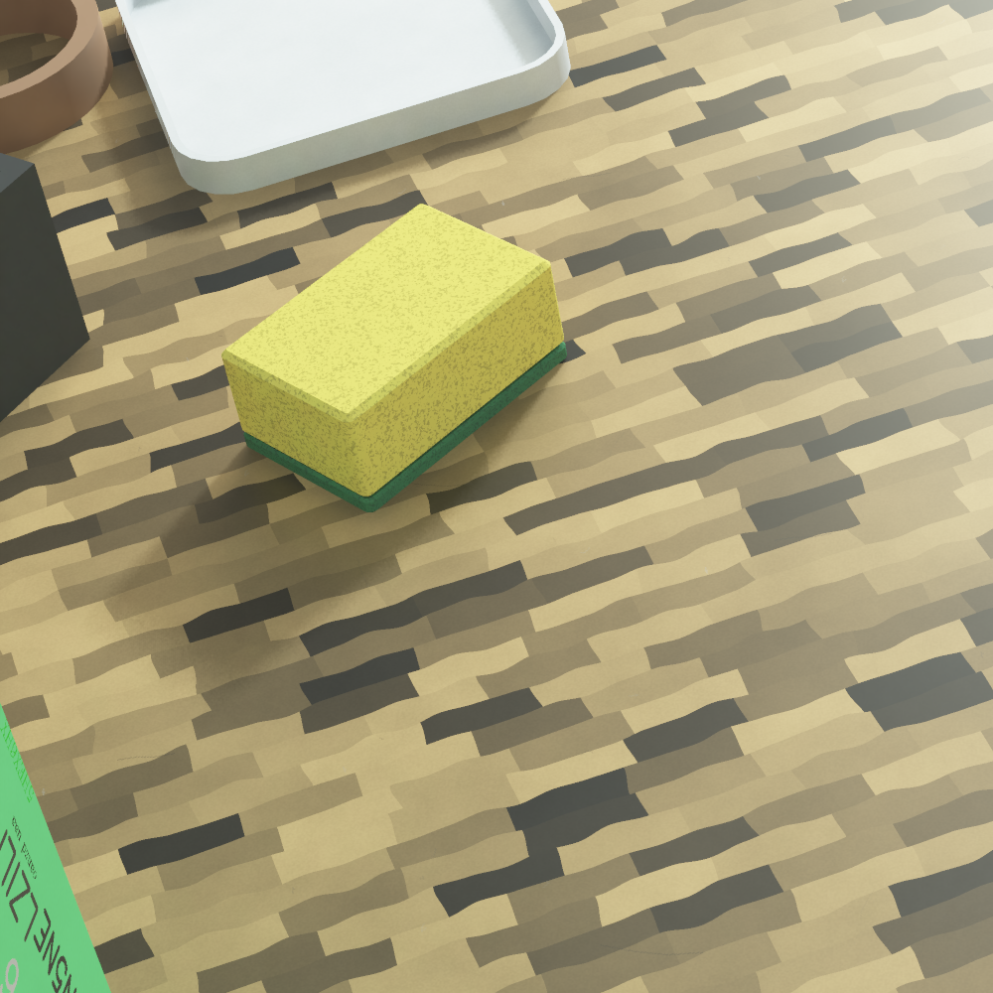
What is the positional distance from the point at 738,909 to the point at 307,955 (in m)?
0.12

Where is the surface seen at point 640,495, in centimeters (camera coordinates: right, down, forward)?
(4.5, 0.0, 95.0)

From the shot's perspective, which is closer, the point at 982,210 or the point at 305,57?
the point at 982,210

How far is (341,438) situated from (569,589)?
0.09 metres

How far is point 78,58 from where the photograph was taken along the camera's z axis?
1146 mm

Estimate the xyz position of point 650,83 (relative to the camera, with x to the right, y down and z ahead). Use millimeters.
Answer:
(56, -150, 1114)

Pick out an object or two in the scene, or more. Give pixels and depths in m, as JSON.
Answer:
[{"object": "sponge", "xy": [395, 355], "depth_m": 0.955}]

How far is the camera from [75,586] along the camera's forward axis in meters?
0.96

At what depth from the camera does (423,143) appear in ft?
3.64

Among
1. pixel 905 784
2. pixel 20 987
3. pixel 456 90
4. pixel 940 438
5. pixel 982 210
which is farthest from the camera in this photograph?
pixel 456 90

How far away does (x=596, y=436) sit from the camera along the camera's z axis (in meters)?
0.97

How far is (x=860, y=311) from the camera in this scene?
1.00 meters

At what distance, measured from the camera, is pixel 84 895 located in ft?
2.83

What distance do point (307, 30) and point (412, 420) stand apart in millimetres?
268

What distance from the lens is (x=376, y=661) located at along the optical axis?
91.4cm

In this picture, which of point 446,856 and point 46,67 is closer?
point 446,856

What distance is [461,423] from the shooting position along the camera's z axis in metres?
0.98

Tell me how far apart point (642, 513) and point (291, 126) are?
260 millimetres
